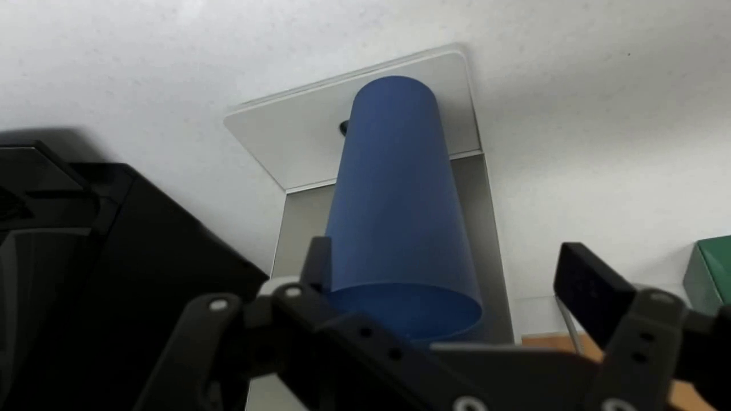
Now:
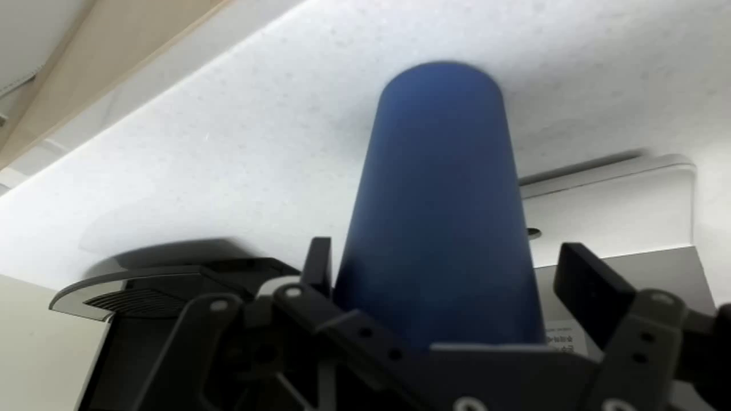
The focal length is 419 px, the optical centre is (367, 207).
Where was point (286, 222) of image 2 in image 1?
[139, 109]
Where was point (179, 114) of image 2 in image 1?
out of view
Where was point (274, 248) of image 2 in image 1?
[127, 147]
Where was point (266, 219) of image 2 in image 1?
[118, 102]
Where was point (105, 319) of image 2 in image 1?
out of view
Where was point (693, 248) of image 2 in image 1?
[482, 155]
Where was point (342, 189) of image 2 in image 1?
[194, 68]
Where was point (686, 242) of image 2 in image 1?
[476, 149]
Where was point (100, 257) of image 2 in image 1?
out of view
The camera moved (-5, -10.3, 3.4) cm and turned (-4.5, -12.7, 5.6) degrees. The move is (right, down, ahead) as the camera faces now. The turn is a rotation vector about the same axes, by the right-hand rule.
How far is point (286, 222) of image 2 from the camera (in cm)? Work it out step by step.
Same point in image 1: (139, 109)
Lens distortion: small
Without the rotation = (139, 109) rotated by (4.5, 12.7, -5.6) degrees = (236, 101)
Disparity in y = 101 - 222 = -121 px
Pixels from centre = 101 - 207 = -106 px
Depth = (focal length * move down - pixels from centre * move ahead) / disparity = (419 * (-10.3) - (-106) * 3.4) / (-121) = (-4315.7 - (-360.4)) / (-121) = -3955.3 / (-121) = 32.7 cm
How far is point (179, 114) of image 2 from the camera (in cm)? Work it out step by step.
Same point in image 1: out of view, so can't triangulate
Depth by eye: about 22.6 cm
